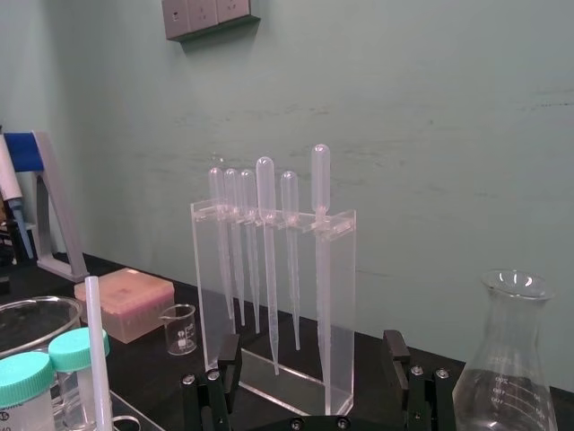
How much further away from here is pixel <43, 96> than pixel <184, 53> (centimeters)? 43.9
Please estimate how far pixel <16, 65> lies from pixel <43, 96>. (in centimeters) 21.3
Is pixel <221, 224> more in the foreground than pixel <77, 399>? nope
From the camera's point of view, which is nearer: pixel <16, 65> or pixel <201, 280>? pixel <201, 280>
What's the distance to pixel <356, 14> from the camera position (centimeters)? 62.1
